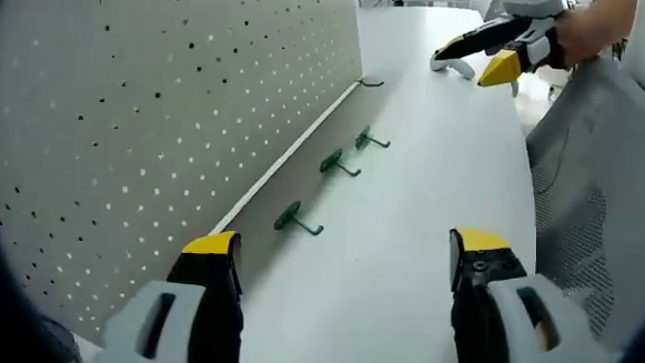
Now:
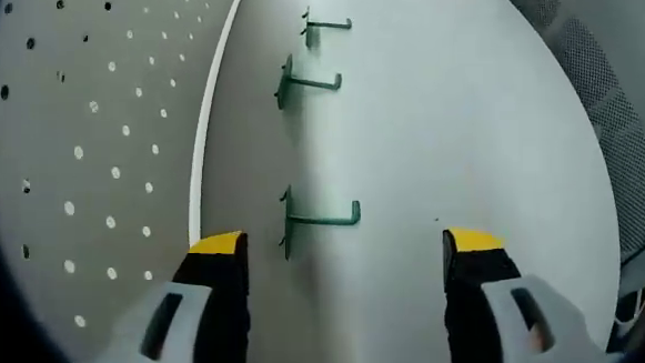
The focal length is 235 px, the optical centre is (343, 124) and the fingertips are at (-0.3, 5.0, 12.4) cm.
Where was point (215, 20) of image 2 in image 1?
[317, 106]
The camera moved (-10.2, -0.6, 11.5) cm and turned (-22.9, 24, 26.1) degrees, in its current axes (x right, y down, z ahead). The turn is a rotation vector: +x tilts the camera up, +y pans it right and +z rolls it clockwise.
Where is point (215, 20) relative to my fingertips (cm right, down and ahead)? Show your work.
In image 1: (317, 106)
Lens distortion: too large to triangulate
Depth by eye ≈ 20.4 cm
Right of the camera ≈ -13.5 cm
Down from the camera ≈ -10.9 cm
From the fingertips = (right, down, depth) - fingertips = (-13.5, -10.9, 20.4) - (-0.3, 5.0, 12.4) = (-13.2, -15.9, 8.0) cm
Between the fingers? no
